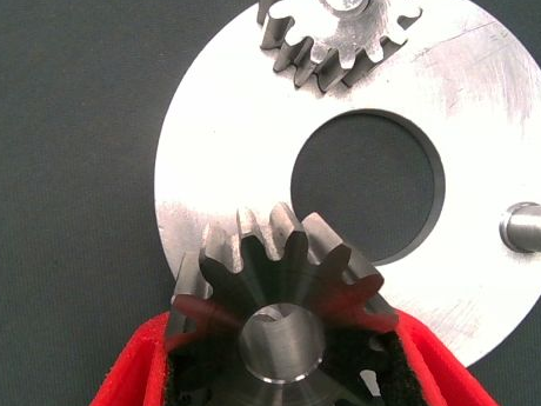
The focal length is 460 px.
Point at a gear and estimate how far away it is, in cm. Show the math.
Pixel: (334, 1)
Opposite edges: (259, 9), (419, 9)
Size in pixels = 419 − 259 = 160 px
Actual size ≈ 4.3 cm
Depth = focal length × actual size / size in pixels = 460 × 4.3 / 160 = 12.4 cm
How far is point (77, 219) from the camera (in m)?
0.147
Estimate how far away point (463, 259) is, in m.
0.150
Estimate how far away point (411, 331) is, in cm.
8.0
